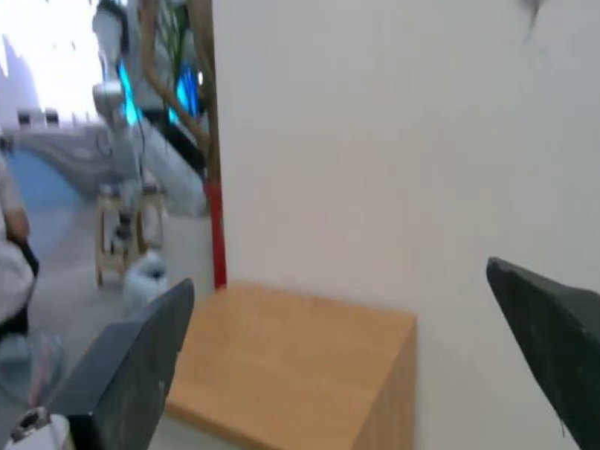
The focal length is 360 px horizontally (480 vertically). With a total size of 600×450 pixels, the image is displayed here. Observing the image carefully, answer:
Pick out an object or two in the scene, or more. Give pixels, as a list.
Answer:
- tabletop (291, 369)

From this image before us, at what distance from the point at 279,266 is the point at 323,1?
0.38 metres

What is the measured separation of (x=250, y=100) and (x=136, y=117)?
3.751 feet

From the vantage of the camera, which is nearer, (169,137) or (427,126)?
(427,126)

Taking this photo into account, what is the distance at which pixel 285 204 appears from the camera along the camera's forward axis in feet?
2.37

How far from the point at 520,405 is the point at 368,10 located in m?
0.54

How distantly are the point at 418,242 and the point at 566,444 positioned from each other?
0.33 metres

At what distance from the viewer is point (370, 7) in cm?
59.2

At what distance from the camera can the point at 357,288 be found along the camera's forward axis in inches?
26.26

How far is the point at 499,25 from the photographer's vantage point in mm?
507

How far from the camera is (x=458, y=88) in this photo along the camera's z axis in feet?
1.78

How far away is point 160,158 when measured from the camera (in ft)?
5.56

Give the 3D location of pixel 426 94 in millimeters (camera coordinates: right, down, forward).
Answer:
(199, -154, 567)

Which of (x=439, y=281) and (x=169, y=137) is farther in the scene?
(x=169, y=137)

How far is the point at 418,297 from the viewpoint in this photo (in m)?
0.62

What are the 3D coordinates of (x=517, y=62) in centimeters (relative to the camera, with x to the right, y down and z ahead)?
(30.7, -17.3, 50.3)

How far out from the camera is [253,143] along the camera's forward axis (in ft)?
2.42
